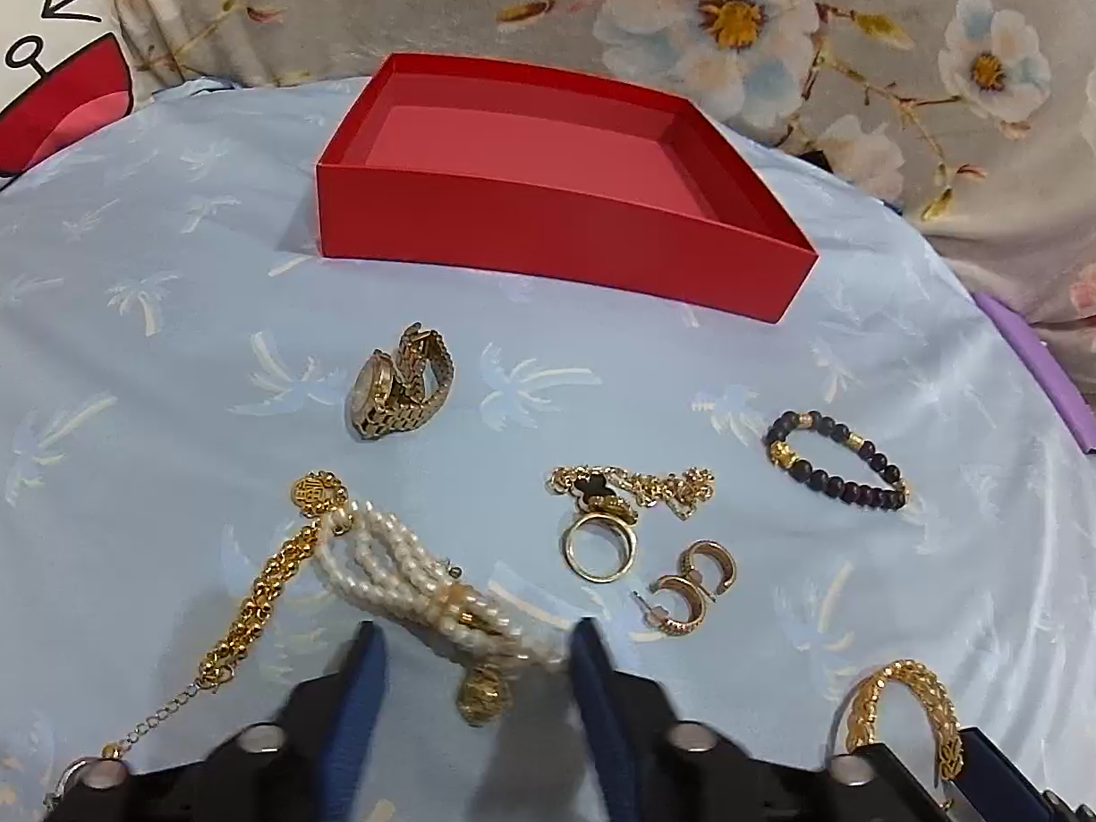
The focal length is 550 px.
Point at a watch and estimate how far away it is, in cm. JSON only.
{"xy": [391, 395], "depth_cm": 16.3}
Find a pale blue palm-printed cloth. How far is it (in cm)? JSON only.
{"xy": [28, 464], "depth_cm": 14.1}
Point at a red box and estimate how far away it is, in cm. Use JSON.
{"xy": [505, 165], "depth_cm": 31.0}
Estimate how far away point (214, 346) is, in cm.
18.6
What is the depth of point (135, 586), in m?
0.125
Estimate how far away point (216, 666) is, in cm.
11.7
